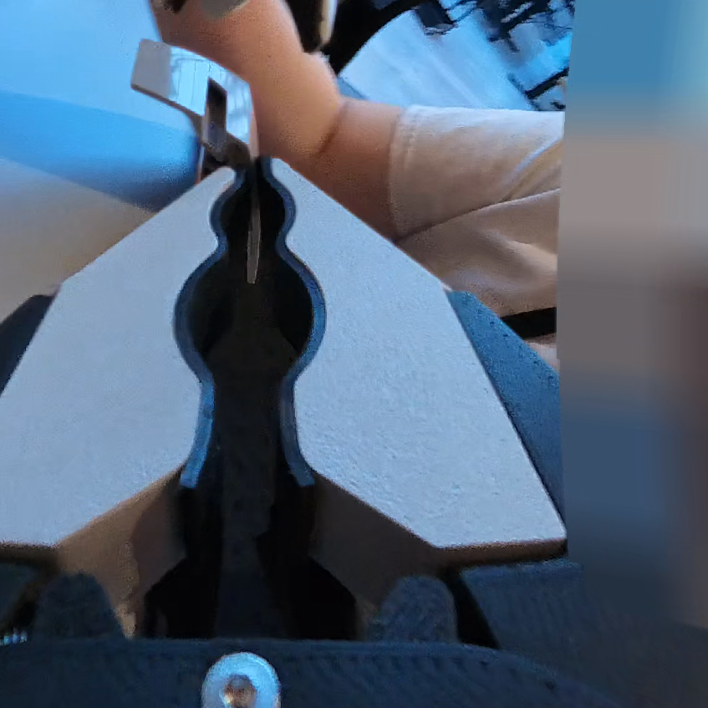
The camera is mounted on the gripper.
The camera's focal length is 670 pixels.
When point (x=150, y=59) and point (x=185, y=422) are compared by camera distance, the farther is point (x=150, y=59).
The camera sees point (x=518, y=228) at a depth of 42.6 cm.
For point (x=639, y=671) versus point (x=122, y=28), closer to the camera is point (x=639, y=671).
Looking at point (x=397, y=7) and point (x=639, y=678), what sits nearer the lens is point (x=639, y=678).
